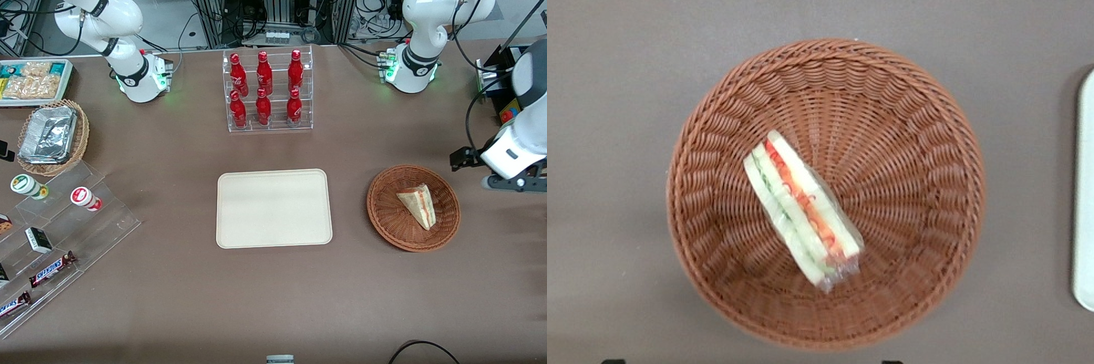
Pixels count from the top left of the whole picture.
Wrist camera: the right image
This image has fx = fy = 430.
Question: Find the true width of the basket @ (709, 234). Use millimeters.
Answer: 288 millimeters.

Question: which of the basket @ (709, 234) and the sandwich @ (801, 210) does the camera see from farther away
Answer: The basket.

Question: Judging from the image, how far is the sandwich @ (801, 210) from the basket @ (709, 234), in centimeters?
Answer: 12.2 centimeters.

